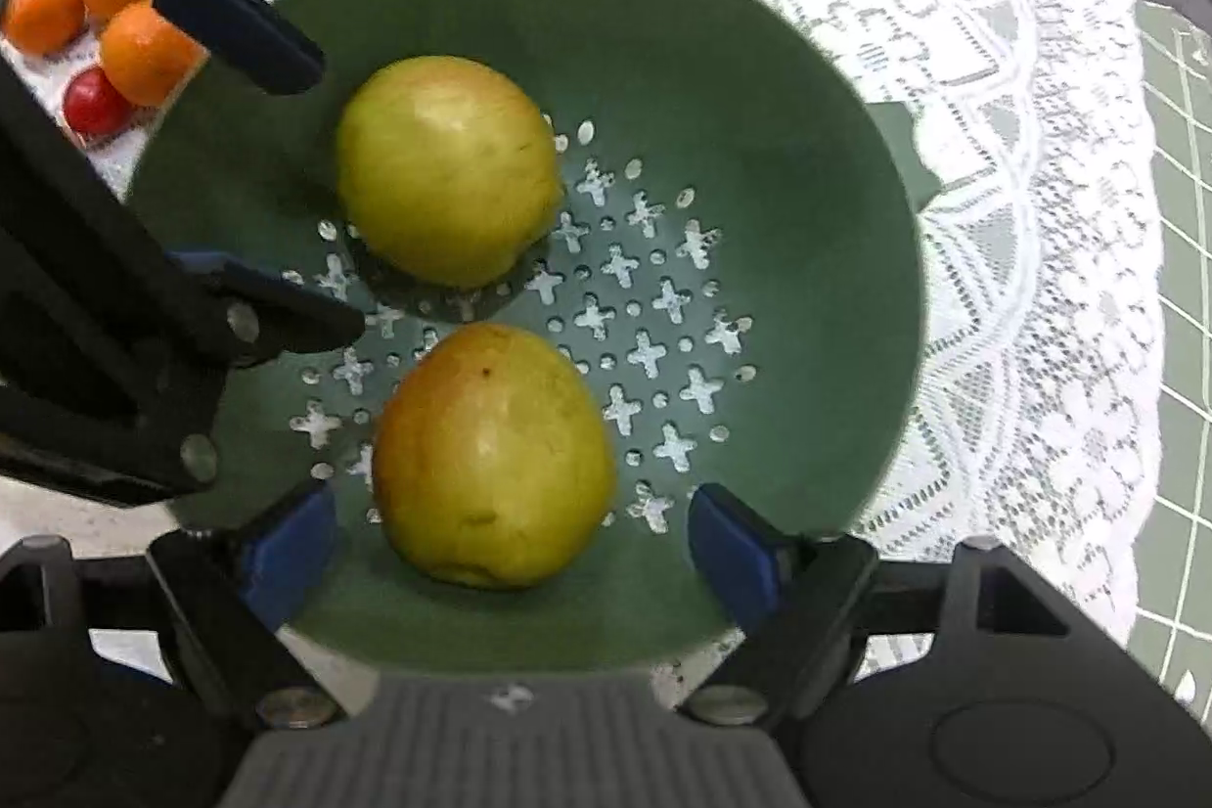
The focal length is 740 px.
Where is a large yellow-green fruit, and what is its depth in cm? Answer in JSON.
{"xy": [445, 156], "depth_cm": 18.6}
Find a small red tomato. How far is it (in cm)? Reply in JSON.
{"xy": [97, 112], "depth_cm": 24.8}
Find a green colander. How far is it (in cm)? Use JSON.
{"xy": [728, 270], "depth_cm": 23.9}
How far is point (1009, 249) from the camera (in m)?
0.254
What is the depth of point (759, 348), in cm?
22.4
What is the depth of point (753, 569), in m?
0.101
